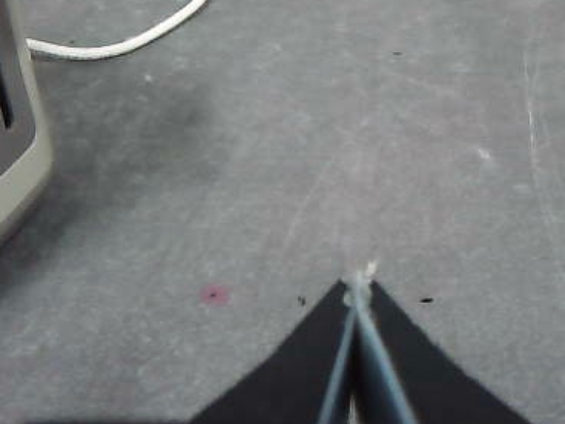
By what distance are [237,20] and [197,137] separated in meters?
0.17

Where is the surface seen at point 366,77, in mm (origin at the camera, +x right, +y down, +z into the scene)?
(54, -88, 447)

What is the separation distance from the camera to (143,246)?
12.66 inches

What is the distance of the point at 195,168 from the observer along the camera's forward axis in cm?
36.8

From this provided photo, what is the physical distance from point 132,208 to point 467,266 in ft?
0.53

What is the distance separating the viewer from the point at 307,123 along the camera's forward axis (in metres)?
0.40

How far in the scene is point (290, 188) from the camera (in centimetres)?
35.3

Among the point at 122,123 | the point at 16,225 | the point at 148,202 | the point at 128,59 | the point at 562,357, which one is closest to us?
the point at 562,357

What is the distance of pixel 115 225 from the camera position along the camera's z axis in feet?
1.09

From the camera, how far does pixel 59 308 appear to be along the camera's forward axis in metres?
0.29

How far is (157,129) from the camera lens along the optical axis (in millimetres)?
399

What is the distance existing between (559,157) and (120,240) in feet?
0.77

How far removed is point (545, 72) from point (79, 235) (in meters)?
0.31

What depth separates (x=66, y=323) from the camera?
287mm

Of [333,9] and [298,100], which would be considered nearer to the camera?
[298,100]

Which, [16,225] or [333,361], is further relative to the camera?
[16,225]

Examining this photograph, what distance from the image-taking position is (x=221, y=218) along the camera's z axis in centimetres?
33.5

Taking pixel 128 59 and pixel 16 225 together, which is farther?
pixel 128 59

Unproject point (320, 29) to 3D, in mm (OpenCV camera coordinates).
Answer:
(27, -136, 509)

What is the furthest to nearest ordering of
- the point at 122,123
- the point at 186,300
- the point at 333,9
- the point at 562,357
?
1. the point at 333,9
2. the point at 122,123
3. the point at 186,300
4. the point at 562,357

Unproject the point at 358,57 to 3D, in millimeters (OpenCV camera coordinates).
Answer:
(52, -107, 471)

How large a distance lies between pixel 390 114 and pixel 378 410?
1.068 feet

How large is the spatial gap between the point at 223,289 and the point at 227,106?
0.15 m
